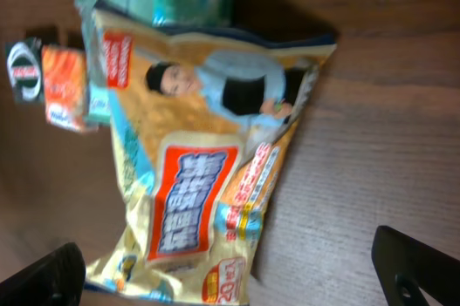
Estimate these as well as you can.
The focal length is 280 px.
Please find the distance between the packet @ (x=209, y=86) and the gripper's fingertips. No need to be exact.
My estimate: 9 centimeters.

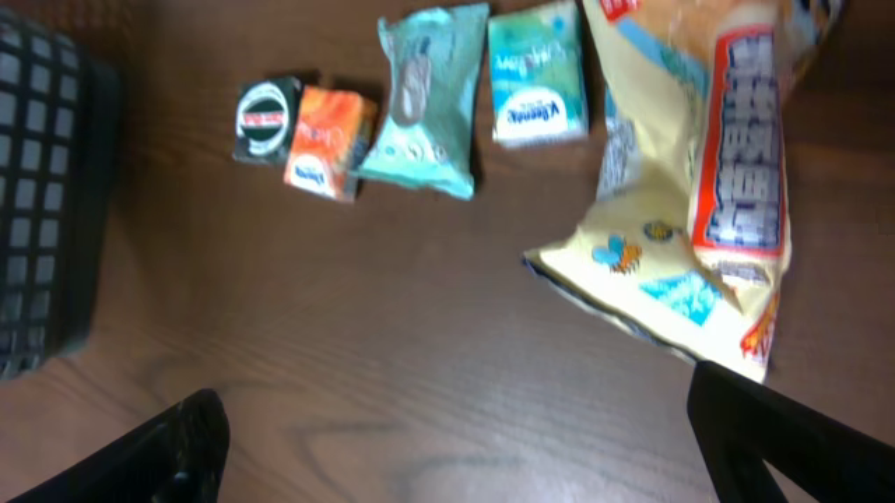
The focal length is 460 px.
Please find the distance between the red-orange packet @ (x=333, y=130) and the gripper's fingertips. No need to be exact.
My estimate: 26 centimeters.

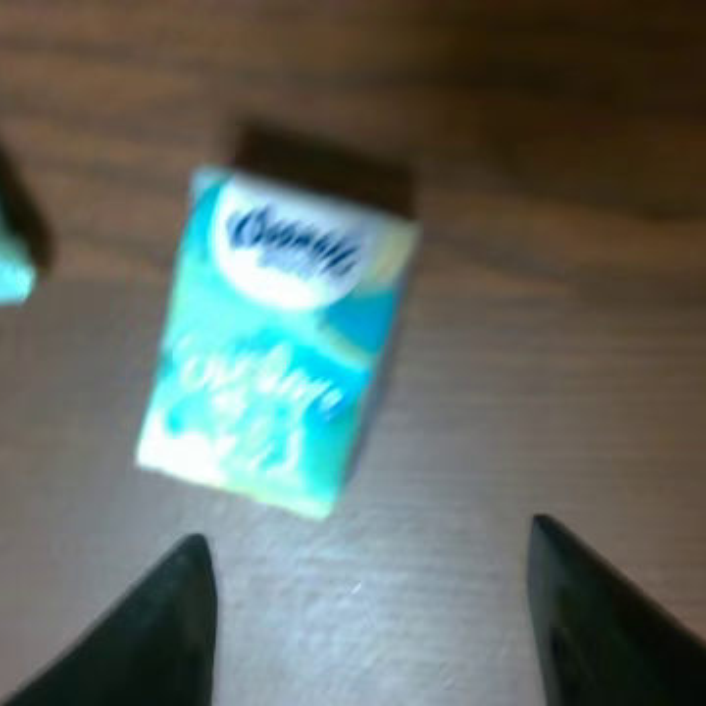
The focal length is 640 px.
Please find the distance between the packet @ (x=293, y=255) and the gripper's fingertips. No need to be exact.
My estimate: 7 centimeters.

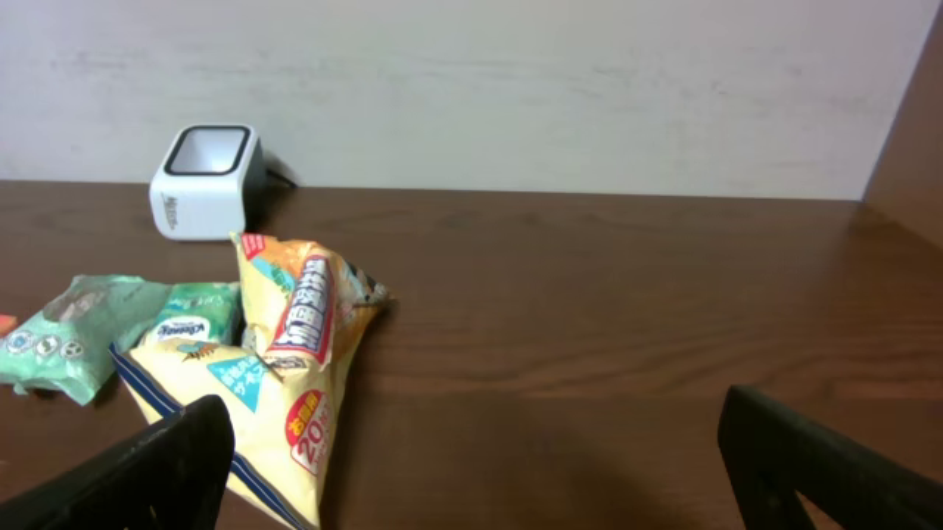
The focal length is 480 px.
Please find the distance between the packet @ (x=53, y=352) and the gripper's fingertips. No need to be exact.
My estimate: 32 centimeters.

